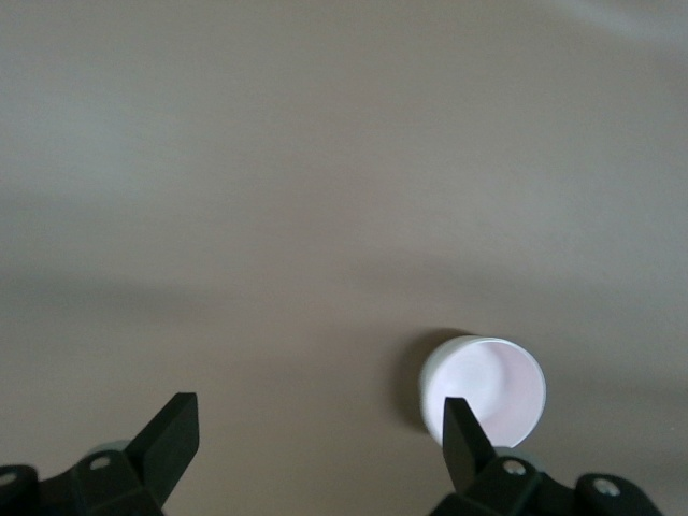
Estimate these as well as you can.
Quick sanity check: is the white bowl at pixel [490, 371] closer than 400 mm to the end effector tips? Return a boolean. true
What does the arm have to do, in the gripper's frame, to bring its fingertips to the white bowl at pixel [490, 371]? right by 150 mm, down by 65 mm and forward by 237 mm
